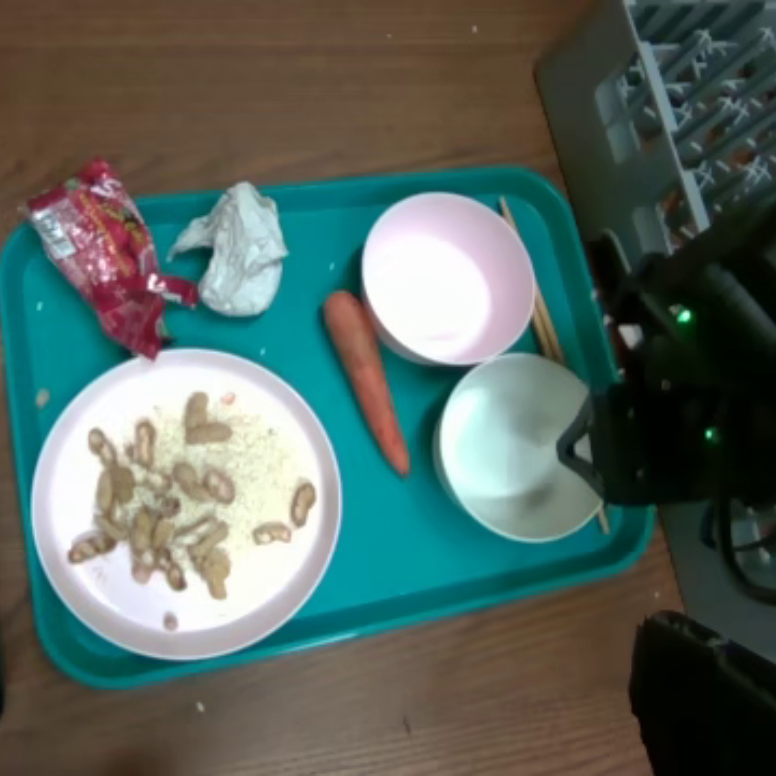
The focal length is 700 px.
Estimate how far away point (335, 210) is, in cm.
50.7
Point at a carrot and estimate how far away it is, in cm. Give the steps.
Location: (345, 313)
Edge pixels: (337, 294), (408, 472)
Size in the image = sqrt((408 - 337)^2 + (472 - 294)^2) = 192 px
True size: about 12.6 cm
Distance = focal length * true size / size in the image = 700 * 12.6 / 192 = 45.9 cm
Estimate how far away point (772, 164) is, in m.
0.572
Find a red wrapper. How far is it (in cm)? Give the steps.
Location: (87, 218)
Edge pixels: (78, 288), (150, 236)
Size in the image = sqrt((150 - 78)^2 + (288 - 236)^2) = 89 px
True size: about 5.6 cm
Distance = focal length * true size / size in the image = 700 * 5.6 / 89 = 44.0 cm
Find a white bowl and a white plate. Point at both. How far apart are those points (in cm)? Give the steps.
White bowl: at (511, 406), depth: about 46.1 cm
White plate: at (123, 606), depth: about 42.1 cm
Gap in the image plane: about 27.3 cm
Depth gap = 46.1 - 42.1 = 4.0 cm
Distance = sqrt(gap in the image plane^2 + depth gap^2) = sqrt(27.3^2 + 4.0^2) = 27.6 cm
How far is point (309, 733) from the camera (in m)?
0.430
